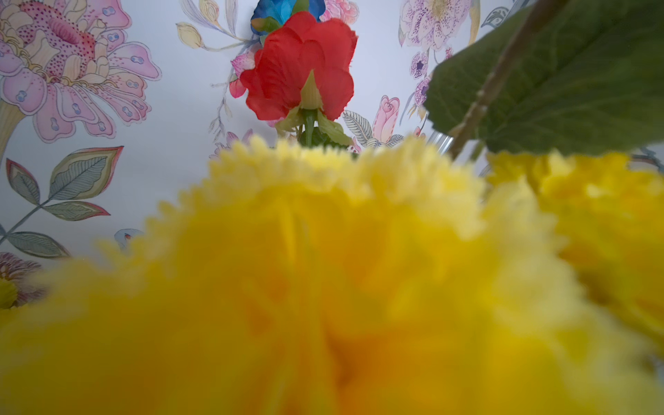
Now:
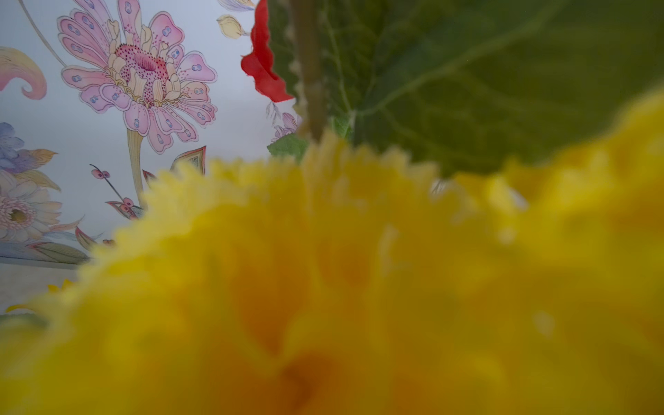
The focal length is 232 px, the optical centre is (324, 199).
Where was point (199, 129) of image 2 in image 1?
[119, 125]
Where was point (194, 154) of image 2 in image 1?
[104, 153]
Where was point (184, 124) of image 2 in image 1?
[99, 115]
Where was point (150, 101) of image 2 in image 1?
[55, 76]
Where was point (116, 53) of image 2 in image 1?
[21, 7]
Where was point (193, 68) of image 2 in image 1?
[132, 59]
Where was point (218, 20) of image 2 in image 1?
[177, 24]
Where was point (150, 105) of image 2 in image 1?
[54, 80]
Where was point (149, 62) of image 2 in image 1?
[70, 33]
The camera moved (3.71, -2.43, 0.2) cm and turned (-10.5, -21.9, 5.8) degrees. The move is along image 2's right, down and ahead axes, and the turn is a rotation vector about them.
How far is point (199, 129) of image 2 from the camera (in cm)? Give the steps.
Same point in image 1: (119, 125)
Lens distortion: small
With the camera's turn undone = (119, 125) rotated by (10.5, 21.9, -5.8) degrees = (228, 111)
Disparity in x = 228 - 199 = 29 px
Pixels from centre = 228 - 324 = -96 px
Depth = (focal length × move right - pixels from centre × move ahead) / disparity = (232 × 3.71 - (-96) × 0.2) / 29 = (860.72 - (-19.2)) / 29 = 879.92 / 29 = 30.3 cm
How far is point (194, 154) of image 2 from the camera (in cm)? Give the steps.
Same point in image 1: (104, 153)
Lens distortion: small
With the camera's turn undone = (104, 153) rotated by (10.5, 21.9, -5.8) degrees = (223, 137)
Disparity in x = 223 - 194 = 29 px
Pixels from centre = 223 - 324 = -101 px
Depth = (focal length × move right - pixels from centre × move ahead) / disparity = (232 × 3.71 - (-101) × 0.2) / 29 = (860.72 - (-20.2)) / 29 = 880.92 / 29 = 30.4 cm
